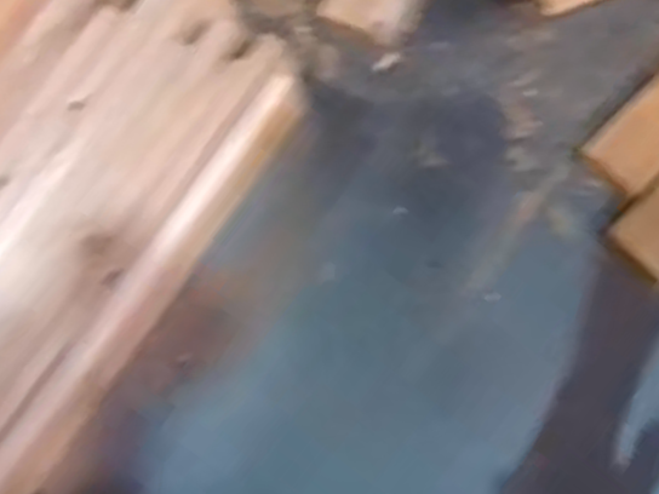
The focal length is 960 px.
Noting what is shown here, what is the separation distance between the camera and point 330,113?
0.721m

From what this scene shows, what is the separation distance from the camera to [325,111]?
72.3cm

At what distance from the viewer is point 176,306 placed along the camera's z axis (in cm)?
69.7

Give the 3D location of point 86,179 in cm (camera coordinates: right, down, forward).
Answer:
(-16.1, -4.4, 68.5)

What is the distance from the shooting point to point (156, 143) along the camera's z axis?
2.254ft

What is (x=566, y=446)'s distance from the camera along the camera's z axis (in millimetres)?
608

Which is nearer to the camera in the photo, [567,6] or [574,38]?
[567,6]

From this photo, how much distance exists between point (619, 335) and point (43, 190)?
402 mm

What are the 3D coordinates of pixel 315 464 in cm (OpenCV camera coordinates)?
(-0.7, 14.3, 63.4)

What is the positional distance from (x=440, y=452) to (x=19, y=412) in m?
0.268

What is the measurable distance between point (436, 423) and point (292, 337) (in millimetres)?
118

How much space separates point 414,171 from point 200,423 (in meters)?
0.231

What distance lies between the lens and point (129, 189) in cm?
67.7

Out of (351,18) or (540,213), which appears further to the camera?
(351,18)

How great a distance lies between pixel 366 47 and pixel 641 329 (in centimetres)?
29.6

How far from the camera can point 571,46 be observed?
0.718 metres

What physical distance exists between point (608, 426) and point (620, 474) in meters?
0.031

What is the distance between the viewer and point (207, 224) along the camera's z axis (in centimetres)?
68.3

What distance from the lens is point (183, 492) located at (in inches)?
25.03

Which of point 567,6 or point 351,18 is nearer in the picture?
point 567,6

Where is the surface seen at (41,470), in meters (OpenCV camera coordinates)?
(-0.181, 0.144, 0.642)
